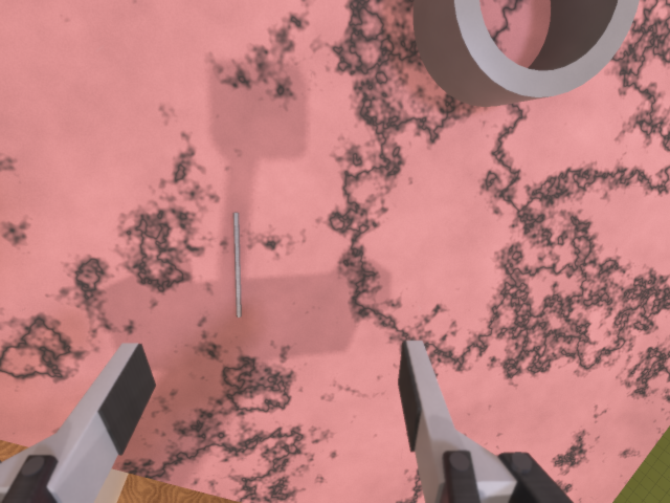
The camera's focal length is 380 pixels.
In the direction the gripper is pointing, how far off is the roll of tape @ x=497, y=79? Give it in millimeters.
Around 106 mm to go.
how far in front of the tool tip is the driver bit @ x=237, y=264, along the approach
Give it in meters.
0.10 m in the pointing direction.
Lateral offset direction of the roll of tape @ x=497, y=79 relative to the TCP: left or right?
The roll of tape @ x=497, y=79? right.
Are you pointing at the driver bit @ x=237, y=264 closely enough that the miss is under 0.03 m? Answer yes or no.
No
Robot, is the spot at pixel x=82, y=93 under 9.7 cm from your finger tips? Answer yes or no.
No
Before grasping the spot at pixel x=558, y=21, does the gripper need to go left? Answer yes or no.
No
